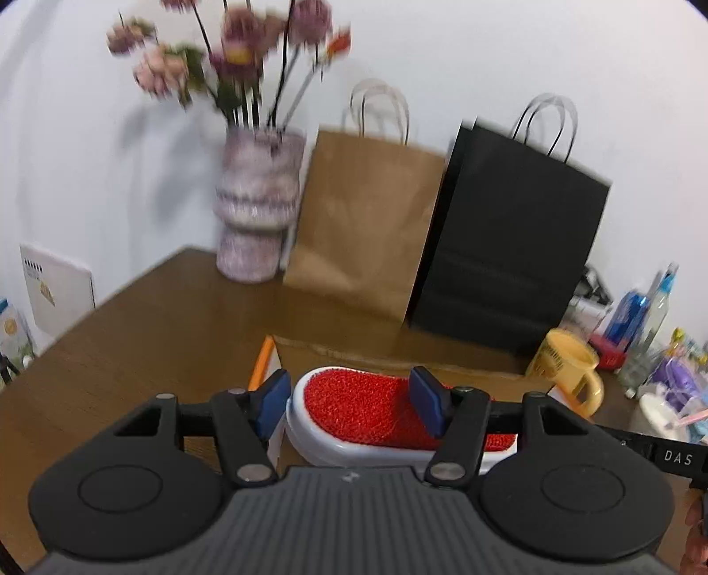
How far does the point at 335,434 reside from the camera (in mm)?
129

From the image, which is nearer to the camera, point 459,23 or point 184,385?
point 184,385

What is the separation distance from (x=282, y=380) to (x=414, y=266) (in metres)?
0.393

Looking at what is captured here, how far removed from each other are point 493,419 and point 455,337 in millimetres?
424

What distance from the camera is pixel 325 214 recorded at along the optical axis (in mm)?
504

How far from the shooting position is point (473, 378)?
0.310m

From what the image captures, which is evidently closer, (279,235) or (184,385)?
(184,385)

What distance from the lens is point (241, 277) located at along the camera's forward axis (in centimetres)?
50.0

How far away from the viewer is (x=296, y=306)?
0.478 m

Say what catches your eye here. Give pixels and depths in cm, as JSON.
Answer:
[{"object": "open cardboard box", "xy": [302, 358], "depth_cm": 29.1}, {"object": "black paper bag", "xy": [513, 248], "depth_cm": 43.9}, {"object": "lint brush", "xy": [367, 412], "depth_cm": 13.9}, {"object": "brown wooden table", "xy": [133, 336], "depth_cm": 32.2}, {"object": "pink vase", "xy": [257, 208], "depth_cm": 44.3}, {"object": "brown paper bag", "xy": [363, 221], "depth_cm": 48.9}]

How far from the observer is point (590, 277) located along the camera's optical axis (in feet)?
1.560

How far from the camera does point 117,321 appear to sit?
0.333 metres

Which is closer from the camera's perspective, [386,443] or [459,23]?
[386,443]

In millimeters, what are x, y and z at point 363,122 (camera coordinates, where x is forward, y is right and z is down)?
(483, 17, -279)

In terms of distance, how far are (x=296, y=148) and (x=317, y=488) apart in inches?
18.07

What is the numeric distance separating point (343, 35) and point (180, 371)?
38.7cm

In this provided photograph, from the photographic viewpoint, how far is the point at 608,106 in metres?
0.401

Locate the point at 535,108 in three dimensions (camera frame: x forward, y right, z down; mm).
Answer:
(434, 311, -319)
